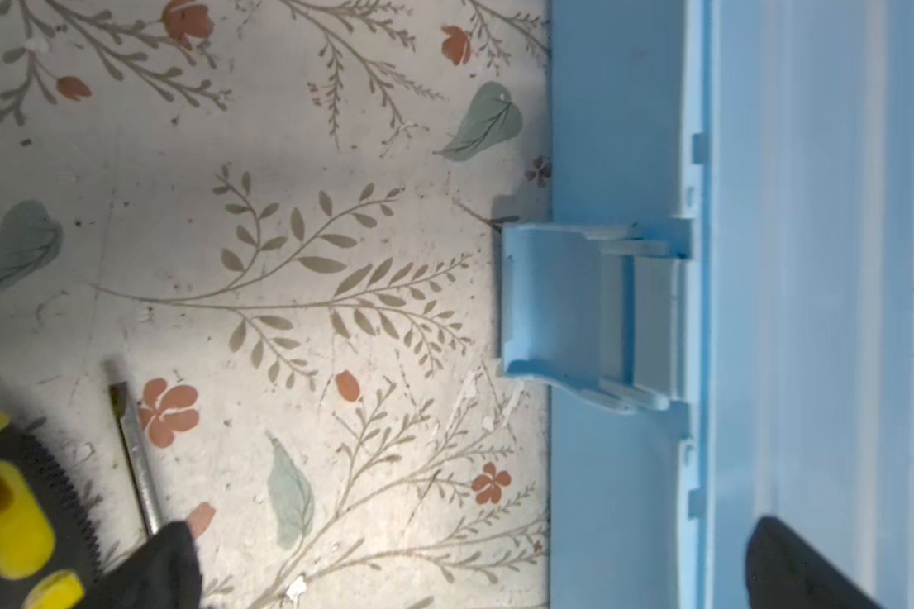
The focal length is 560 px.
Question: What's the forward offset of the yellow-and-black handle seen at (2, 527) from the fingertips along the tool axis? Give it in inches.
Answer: 0.6

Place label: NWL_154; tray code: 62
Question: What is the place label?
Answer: NWL_154

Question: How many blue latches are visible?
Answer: Just one

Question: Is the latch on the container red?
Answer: No, the latch is blue.

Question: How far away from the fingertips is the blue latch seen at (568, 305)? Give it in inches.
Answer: 3.3

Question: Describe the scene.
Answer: A blue plastic container with an open latch sits on the right side of a worn, light surface printed with leaves and reddish flowers. At the lower left are a thin metal shaft and part of a yellow and black object. Dark gripper tips show at the bottom edge.

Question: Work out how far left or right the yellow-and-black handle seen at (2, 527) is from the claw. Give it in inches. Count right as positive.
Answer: -3.6

